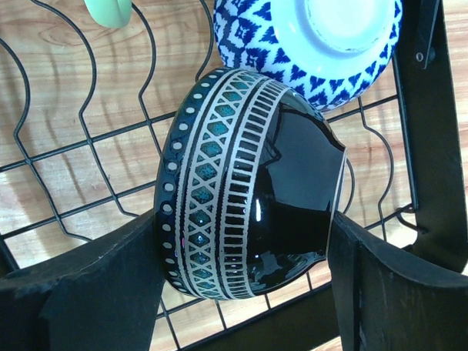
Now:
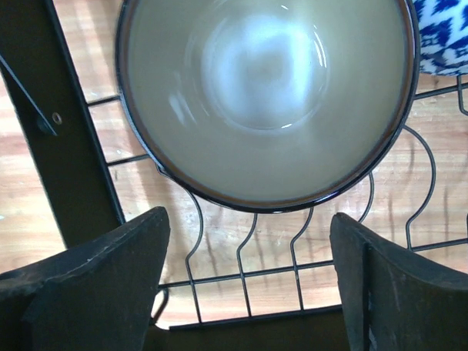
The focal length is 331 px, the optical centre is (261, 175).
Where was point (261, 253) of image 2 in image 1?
hidden
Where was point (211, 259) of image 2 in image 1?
hidden
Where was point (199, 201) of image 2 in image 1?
hidden
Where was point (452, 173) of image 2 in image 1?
hidden
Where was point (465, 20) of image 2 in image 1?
[312, 85]
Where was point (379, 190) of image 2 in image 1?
hidden
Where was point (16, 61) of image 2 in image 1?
out of view
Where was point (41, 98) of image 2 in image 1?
out of view
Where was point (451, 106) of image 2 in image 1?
hidden
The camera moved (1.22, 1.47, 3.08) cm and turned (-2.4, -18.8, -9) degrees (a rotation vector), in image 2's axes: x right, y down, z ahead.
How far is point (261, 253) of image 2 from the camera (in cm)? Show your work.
Match in image 1: hidden, so can't triangulate
Depth by eye ≈ 23.7 cm
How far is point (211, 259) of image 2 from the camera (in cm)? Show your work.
Match in image 1: hidden, so can't triangulate
Depth by eye ≈ 24.2 cm
